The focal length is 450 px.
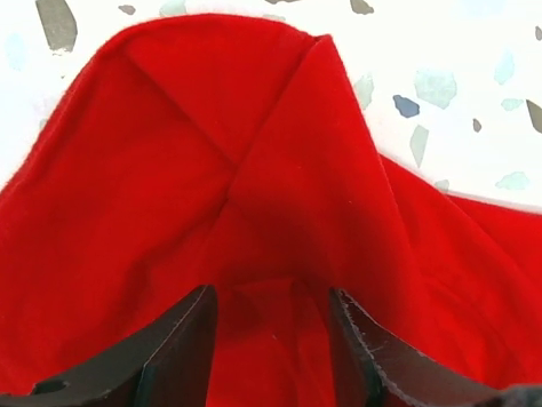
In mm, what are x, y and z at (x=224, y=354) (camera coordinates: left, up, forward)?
(18, -58, 169)

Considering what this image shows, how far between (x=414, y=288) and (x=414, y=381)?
0.085 m

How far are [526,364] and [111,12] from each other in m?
0.202

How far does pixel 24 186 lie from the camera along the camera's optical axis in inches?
5.90

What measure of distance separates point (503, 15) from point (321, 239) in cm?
10.3

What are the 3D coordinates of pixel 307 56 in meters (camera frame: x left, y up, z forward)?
(-0.011, 0.045, 0.137)

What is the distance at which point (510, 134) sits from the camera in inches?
6.50

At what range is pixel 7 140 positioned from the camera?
158 millimetres

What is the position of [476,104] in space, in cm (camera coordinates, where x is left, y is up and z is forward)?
(-7.6, 3.7, 16.2)

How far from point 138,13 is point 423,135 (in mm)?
107

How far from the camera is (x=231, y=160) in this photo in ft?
0.495

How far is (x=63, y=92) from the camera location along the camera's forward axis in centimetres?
15.5

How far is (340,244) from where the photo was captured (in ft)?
0.483

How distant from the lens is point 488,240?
0.531 feet

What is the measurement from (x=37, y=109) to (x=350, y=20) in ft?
0.365

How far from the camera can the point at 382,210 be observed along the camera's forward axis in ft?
0.467

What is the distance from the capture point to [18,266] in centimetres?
15.5

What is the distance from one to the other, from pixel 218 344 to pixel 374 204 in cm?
8.0
